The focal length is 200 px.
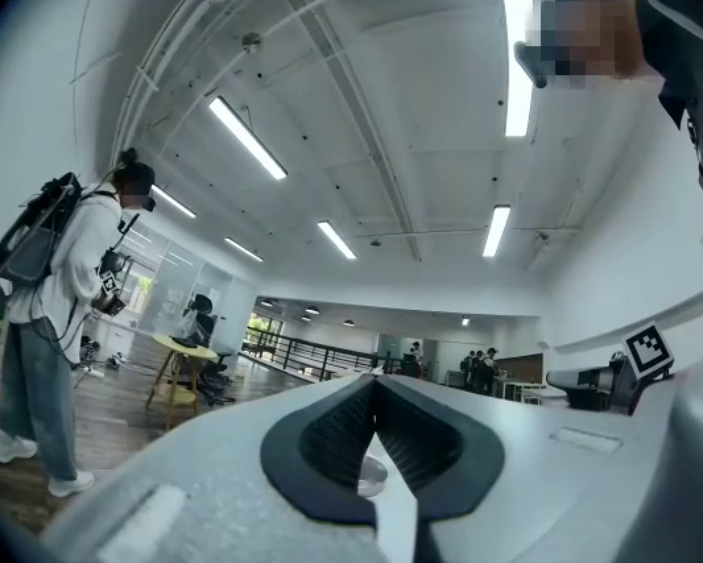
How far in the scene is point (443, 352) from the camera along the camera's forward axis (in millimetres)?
5273

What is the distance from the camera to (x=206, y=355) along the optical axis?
4.884 ft

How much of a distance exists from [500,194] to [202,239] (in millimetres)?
6774

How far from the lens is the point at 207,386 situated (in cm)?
224.4

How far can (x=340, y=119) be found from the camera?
2.12 m

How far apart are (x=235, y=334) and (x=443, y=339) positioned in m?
6.13

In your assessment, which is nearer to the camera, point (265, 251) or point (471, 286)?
point (471, 286)

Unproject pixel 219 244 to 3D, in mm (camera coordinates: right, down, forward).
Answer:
(-3822, -1043, 5194)

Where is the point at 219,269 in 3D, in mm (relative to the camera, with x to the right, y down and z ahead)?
(-3808, -326, 5231)

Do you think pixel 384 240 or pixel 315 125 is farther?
pixel 384 240

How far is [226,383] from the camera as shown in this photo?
2619 millimetres

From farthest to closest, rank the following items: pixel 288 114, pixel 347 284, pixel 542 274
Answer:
pixel 347 284
pixel 542 274
pixel 288 114

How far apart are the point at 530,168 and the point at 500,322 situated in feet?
14.65

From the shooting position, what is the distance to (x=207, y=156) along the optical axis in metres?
3.09

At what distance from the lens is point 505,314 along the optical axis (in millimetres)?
3300

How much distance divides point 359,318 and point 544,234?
16.505 feet

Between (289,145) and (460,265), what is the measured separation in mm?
4153

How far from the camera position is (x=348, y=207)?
3.79m

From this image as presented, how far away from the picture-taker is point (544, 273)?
3068mm

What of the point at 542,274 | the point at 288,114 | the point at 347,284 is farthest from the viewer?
the point at 347,284

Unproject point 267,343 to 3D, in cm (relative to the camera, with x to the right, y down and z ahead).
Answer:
(-248.9, 181.7, 553.3)

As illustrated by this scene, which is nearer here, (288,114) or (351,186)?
(288,114)

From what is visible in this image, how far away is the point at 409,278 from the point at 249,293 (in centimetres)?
481.6
